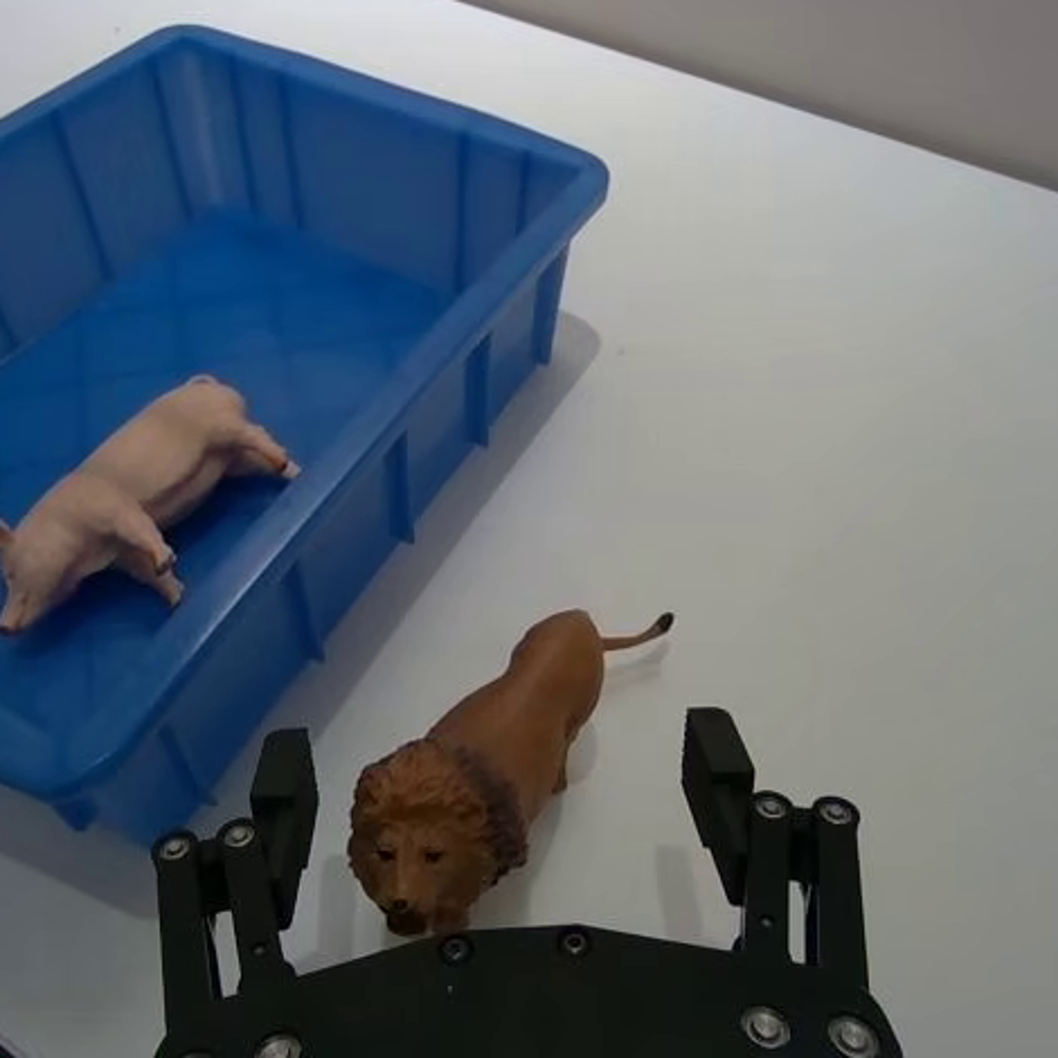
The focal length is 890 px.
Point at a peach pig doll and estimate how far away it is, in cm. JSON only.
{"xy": [127, 500], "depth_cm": 24.0}
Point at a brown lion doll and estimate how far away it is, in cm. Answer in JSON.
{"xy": [471, 764], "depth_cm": 16.2}
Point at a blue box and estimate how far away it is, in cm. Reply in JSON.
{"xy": [408, 156], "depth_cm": 30.6}
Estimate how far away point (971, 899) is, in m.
0.21
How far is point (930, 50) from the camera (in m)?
0.41
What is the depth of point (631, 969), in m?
0.11
